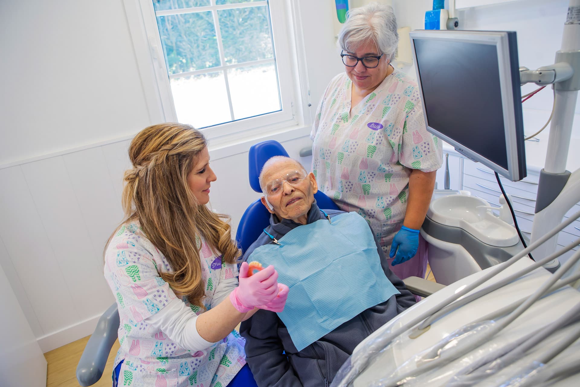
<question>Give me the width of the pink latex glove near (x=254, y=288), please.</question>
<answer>0.11 meters.</answer>
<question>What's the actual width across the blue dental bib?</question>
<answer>0.38 meters.</answer>
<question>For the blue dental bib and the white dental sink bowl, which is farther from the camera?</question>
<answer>The white dental sink bowl.</answer>
